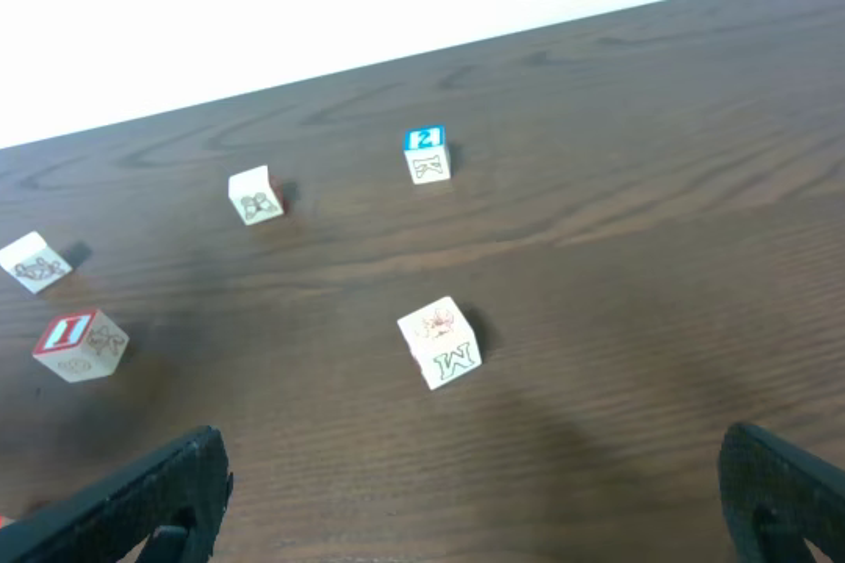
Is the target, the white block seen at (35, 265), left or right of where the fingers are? left
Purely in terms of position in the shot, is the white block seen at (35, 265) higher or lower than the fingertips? higher
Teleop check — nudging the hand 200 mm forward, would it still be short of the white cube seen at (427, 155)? yes
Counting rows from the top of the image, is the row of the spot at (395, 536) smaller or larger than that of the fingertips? larger
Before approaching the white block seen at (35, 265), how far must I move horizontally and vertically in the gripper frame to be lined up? 12.6 in left / 2.9 in down
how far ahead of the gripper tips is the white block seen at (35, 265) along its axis roughly 10.6 in
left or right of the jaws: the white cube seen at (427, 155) left
